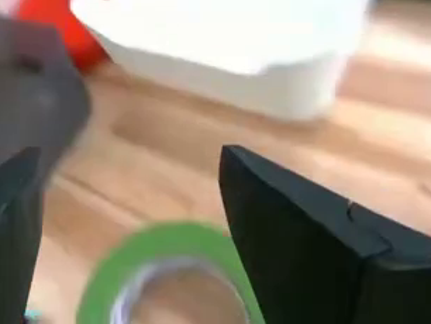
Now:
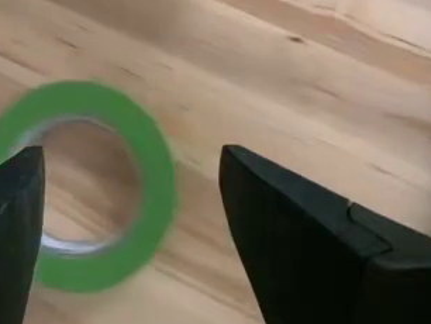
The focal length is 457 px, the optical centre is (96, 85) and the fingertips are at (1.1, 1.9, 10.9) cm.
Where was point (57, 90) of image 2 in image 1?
[161, 232]
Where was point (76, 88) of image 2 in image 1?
[182, 229]
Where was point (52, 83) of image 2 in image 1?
[160, 225]
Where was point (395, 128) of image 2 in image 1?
out of view
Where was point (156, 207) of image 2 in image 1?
out of view
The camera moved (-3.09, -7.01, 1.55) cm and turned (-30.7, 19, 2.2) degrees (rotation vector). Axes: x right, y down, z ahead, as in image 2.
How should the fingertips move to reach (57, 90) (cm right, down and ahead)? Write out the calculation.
In image 1: (161, 232)
Lens distortion: small
With the camera's turn undone = (161, 232) rotated by (30.7, -19, -2.2) degrees = (5, -21)
Disparity in y = -21 - 90 = -111 px
Pixels from centre = -21 - 85 = -106 px
Depth = (focal length * move down - pixels from centre * move ahead) / disparity = (457 * (-7.01) - (-106) * 1.55) / (-111) = (-3203.57 - (-164.3)) / (-111) = -3039.27 / (-111) = 27.4 cm
Right of the camera = (x - centre x) * depth / focal length = (57 - 96) * 27.4 / 457 = -2.3 cm
Down from the camera = (y - centre y) * depth / focal length = (90 - 85) * 27.4 / 457 = 0.3 cm
From the fingertips = (right, down, depth) - fingertips = (-2.3, 0.3, 27.4) - (1.1, 1.9, 10.9) = (-3.4, -1.6, 16.5) cm
Would the fingertips close on that exact spot? no
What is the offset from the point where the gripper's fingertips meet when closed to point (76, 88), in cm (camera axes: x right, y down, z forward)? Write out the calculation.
In image 1: (182, 229)
Lens distortion: small
With the camera's turn undone = (182, 229) rotated by (30.7, -19, -2.2) degrees = (26, -25)
Disparity in y = -25 - 88 = -113 px
Pixels from centre = -25 - 85 = -110 px
Depth = (focal length * move down - pixels from centre * move ahead) / disparity = (457 * (-7.01) - (-110) * 1.55) / (-113) = (-3203.57 - (-170.5)) / (-113) = -3033.07 / (-113) = 26.8 cm
Right of the camera = (x - centre x) * depth / focal length = (76 - 96) * 26.8 / 457 = -1.2 cm
Down from the camera = (y - centre y) * depth / focal length = (88 - 85) * 26.8 / 457 = 0.2 cm
From the fingertips = (right, down, depth) - fingertips = (-1.2, 0.2, 26.8) - (1.1, 1.9, 10.9) = (-2.3, -1.7, 15.9) cm
Would the fingertips close on that exact spot? no
